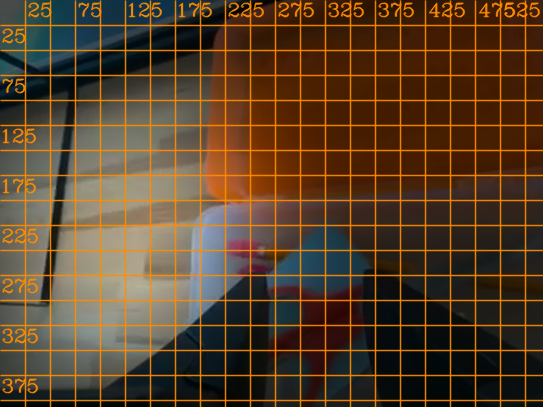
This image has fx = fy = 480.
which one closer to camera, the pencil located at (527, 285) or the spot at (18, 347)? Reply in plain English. The pencil located at (527, 285), by the look of it.
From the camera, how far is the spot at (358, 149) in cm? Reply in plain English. It's roughly 30.6 centimetres from the lens.
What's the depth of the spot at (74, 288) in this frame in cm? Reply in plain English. About 39.7 centimetres.
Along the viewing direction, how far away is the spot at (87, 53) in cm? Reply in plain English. It's roughly 43.6 centimetres from the lens.
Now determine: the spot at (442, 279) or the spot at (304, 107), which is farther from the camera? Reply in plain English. Farther: the spot at (304, 107)
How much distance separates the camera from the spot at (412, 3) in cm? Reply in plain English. 30.7 centimetres, roughly.
